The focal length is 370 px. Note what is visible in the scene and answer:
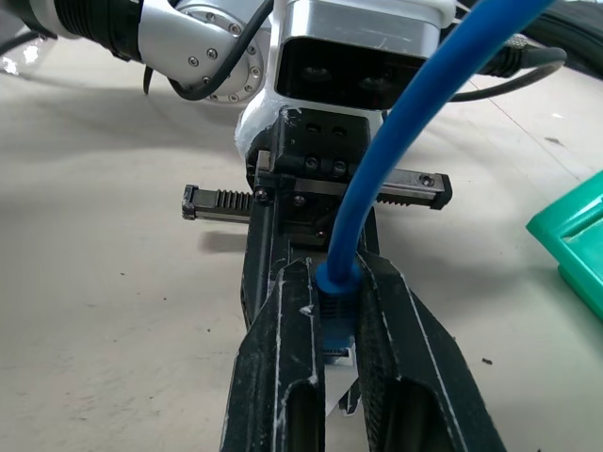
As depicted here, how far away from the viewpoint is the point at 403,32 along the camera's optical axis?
0.096 meters

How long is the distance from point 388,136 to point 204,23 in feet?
0.542

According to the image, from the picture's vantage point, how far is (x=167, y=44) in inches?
7.47

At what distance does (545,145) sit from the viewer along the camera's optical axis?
0.840 feet

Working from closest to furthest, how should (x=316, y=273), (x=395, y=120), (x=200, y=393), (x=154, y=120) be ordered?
(x=395, y=120) < (x=316, y=273) < (x=200, y=393) < (x=154, y=120)

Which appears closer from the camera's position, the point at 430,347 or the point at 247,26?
the point at 430,347

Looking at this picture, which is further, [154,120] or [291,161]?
[154,120]

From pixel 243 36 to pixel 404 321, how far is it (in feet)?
0.496

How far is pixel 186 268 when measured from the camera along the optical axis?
0.146 metres

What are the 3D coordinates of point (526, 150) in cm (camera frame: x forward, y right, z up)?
(25.1, 15.6, 5.2)

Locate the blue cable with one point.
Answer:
[414,122]

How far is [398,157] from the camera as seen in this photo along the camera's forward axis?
0.202 feet

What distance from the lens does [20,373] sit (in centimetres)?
11.8

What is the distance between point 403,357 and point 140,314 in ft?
0.348

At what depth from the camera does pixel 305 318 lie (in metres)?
0.068

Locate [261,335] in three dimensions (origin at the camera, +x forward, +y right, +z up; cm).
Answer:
(6.6, -0.6, -2.0)

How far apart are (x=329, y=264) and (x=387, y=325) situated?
0.018 m

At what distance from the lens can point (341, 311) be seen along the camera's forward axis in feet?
0.266
